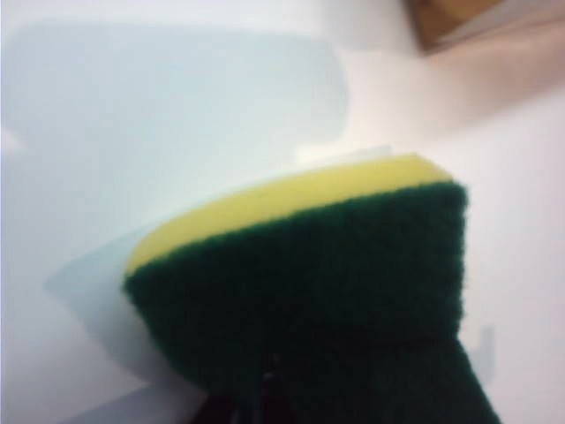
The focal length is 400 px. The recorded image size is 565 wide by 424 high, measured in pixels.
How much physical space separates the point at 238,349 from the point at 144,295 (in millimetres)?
23

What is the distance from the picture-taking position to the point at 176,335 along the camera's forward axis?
8.2 cm

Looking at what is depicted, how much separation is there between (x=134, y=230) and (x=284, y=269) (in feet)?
0.109

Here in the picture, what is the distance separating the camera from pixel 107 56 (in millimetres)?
82

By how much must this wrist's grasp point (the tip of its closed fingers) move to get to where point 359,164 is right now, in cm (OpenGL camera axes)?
(2.8, 5.1, -1.0)

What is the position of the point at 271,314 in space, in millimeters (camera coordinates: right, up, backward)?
(-4, -23, -90)

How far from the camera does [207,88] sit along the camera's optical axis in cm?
8.8

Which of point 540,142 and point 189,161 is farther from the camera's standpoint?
point 540,142

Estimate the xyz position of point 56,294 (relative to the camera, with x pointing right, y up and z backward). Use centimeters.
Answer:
(-4.7, -1.6, -8.1)

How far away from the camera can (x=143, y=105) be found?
84 millimetres

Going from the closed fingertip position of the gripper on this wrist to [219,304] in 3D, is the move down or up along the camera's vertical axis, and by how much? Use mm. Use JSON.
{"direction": "up", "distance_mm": 19}

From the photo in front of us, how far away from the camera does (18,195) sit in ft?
0.255

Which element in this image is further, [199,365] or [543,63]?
[543,63]

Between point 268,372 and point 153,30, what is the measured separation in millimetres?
77

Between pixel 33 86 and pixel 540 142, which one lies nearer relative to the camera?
pixel 33 86

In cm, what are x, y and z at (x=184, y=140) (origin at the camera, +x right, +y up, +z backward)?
(-2.3, 1.6, -8.7)

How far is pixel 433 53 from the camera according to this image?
0.107 metres

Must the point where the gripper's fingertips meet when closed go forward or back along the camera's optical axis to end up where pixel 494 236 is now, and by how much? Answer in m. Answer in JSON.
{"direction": "forward", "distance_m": 0.022}

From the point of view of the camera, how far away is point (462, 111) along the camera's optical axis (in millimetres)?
111

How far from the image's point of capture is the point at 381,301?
9.3cm

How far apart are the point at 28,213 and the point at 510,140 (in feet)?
0.405

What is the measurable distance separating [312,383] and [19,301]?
0.063m

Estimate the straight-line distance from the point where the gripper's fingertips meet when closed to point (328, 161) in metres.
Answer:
0.054

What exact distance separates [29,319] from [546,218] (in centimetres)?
13.9

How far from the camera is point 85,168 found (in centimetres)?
8.1
